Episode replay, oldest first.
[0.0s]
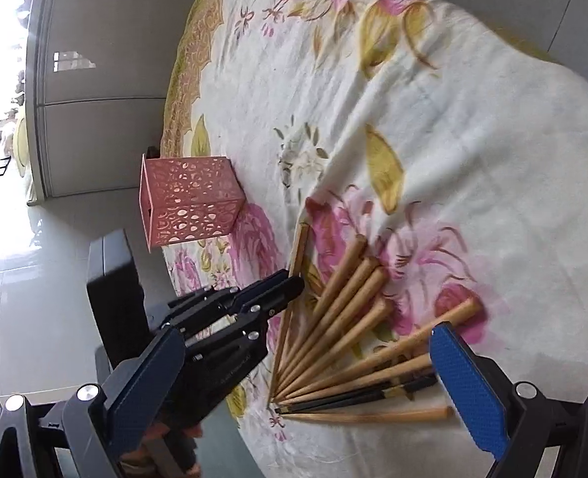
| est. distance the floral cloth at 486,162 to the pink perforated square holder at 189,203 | 254 mm |
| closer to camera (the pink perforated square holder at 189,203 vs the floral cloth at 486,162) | the floral cloth |
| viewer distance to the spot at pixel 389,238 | 167 mm |
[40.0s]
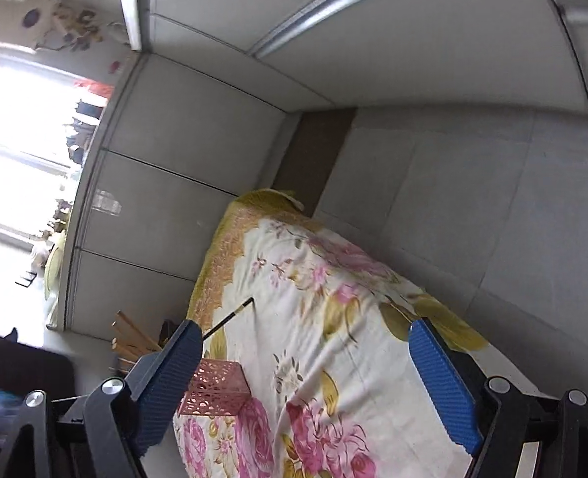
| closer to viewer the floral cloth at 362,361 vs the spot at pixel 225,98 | the floral cloth at 362,361 |
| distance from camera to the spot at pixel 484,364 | 203 mm |
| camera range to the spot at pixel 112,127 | 940 mm |
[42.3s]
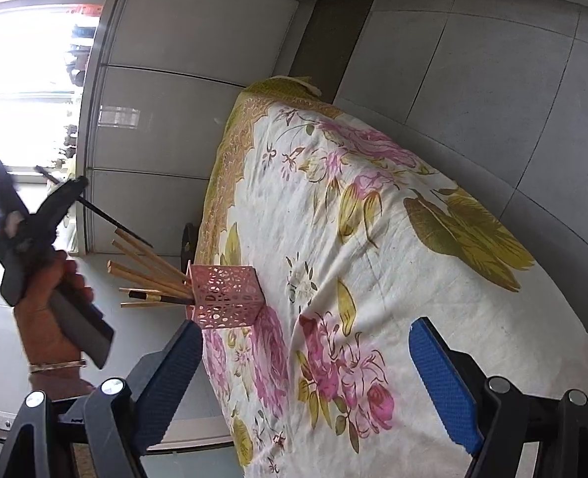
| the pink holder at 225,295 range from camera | 405 mm |
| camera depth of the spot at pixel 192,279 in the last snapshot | 396 mm |
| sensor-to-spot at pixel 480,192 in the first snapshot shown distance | 117 mm |
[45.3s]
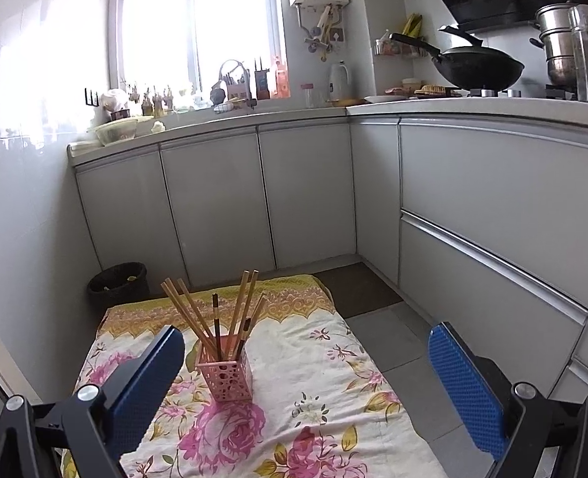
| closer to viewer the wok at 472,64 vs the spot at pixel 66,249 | the wok at 472,64 |
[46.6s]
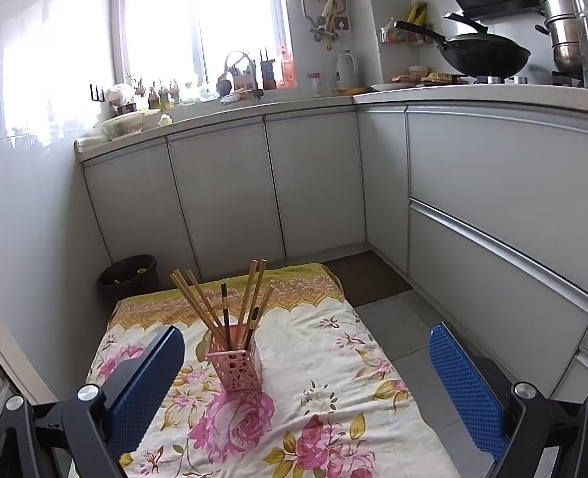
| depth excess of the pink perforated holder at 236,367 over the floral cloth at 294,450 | 103 mm |
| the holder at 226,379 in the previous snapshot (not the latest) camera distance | 457 mm |
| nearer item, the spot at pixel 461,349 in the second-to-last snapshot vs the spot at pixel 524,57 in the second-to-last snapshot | the spot at pixel 461,349 in the second-to-last snapshot |
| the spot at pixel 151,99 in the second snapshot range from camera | 971 mm |
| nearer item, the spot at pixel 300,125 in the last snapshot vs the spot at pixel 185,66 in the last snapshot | the spot at pixel 300,125 in the last snapshot |
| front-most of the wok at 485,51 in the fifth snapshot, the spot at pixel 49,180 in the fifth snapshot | the wok at 485,51 in the fifth snapshot |
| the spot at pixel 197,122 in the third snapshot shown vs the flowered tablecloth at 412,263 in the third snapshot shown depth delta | 866 mm |
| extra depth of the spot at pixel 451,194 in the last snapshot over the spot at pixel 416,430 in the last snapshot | 421 mm |
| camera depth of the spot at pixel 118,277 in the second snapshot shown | 1110 mm |
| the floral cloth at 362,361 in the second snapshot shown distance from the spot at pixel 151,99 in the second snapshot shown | 1122 mm |
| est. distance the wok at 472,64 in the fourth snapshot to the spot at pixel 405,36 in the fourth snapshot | 228 mm |
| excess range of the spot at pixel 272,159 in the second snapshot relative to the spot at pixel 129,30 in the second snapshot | 610 mm |
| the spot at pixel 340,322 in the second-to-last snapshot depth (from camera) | 658 mm |
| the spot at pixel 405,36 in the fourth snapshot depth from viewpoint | 708 mm |
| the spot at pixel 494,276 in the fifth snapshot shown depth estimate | 660 mm |
